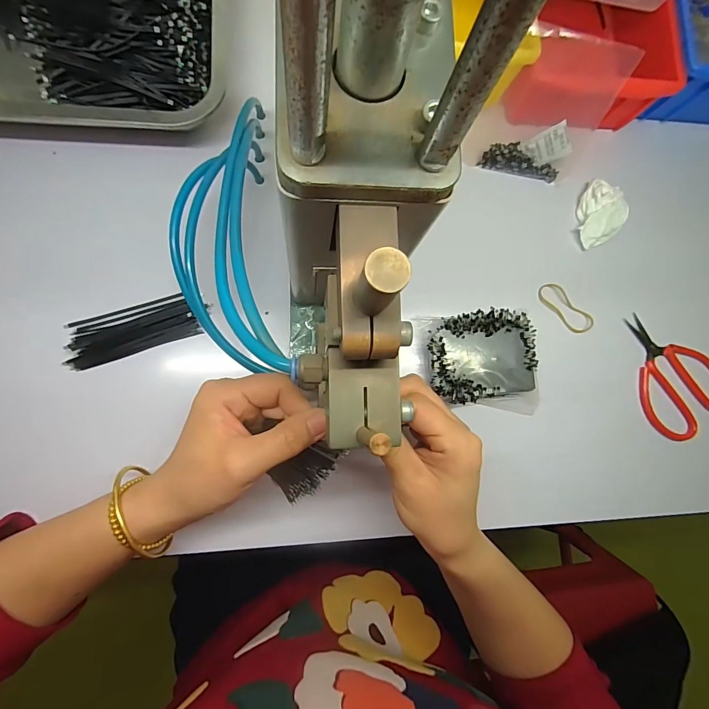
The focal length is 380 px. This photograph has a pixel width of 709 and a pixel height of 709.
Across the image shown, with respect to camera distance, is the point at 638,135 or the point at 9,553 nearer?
the point at 9,553

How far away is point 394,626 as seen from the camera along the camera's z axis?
1.223 ft

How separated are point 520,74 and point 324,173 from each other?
0.288 metres

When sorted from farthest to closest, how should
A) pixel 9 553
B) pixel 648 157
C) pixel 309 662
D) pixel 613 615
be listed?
pixel 613 615 > pixel 648 157 > pixel 309 662 > pixel 9 553

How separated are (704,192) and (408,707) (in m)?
0.602

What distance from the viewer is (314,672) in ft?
0.806

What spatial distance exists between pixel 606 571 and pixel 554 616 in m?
0.613

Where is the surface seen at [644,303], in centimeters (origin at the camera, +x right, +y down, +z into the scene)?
(41.9, -7.4, 55.1)

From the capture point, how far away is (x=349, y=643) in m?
0.308

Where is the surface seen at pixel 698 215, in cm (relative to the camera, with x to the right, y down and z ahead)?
(42.0, -17.0, 46.6)

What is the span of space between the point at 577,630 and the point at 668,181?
2.811 feet

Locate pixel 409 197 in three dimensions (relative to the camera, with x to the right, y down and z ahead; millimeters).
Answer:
(20, -56, 136)

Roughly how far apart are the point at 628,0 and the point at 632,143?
250mm

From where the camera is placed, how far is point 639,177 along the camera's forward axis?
526mm

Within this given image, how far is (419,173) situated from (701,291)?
53.0cm

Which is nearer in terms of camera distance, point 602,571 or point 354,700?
point 354,700

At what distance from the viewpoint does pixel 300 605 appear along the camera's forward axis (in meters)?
0.327

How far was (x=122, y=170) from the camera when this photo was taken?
56.4 centimetres

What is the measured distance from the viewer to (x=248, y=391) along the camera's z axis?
22.1 centimetres

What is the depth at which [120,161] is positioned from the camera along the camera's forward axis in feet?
1.847

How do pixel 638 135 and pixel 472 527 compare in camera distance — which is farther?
pixel 638 135

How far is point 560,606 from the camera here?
32.14 inches

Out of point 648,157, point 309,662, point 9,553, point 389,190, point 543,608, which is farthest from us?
point 648,157
